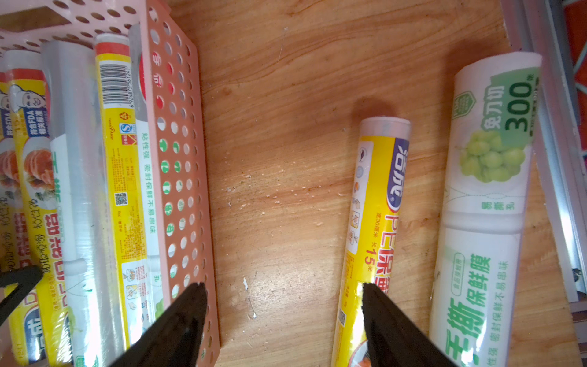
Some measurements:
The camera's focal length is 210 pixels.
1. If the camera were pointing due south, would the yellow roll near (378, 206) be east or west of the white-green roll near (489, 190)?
east
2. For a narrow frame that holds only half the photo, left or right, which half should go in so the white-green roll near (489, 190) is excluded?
left
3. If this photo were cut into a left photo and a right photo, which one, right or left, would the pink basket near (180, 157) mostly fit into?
left
